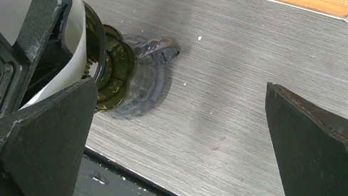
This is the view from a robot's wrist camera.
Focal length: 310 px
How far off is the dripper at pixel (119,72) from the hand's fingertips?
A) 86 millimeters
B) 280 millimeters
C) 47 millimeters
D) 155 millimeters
D
